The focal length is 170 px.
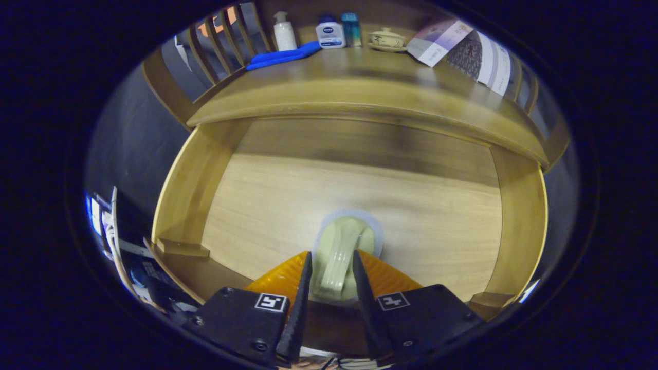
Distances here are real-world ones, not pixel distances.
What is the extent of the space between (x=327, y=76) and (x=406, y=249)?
25.8 cm

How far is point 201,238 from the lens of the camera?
0.205 m

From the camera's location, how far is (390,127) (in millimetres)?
250

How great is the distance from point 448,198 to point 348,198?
0.474 feet

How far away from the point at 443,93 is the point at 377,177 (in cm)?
15.7

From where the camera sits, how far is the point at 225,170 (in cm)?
25.4

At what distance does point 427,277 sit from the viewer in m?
0.155

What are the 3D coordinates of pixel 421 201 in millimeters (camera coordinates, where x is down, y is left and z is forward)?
(21, -117, 198)

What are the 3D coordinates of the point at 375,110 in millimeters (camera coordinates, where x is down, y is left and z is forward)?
(-70, -33, 116)

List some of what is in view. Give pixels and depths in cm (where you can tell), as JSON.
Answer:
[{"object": "pale green scoop", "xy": [339, 257]}, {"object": "lidded cup", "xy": [386, 39]}, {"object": "blue cloth", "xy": [284, 55]}, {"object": "tabletop", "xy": [360, 87], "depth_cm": 13.1}, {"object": "drawer", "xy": [354, 205], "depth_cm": 20.6}, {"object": "pump bottle", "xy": [284, 32]}]

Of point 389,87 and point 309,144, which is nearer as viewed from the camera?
point 389,87

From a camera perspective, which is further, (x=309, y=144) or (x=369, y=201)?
(x=309, y=144)

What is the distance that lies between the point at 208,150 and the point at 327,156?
0.645 feet

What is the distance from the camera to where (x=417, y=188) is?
20.5 centimetres

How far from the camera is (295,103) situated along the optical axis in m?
0.129

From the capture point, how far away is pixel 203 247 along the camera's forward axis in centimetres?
19.4

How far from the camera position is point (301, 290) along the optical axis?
0.261ft

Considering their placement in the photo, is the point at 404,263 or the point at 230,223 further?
the point at 230,223
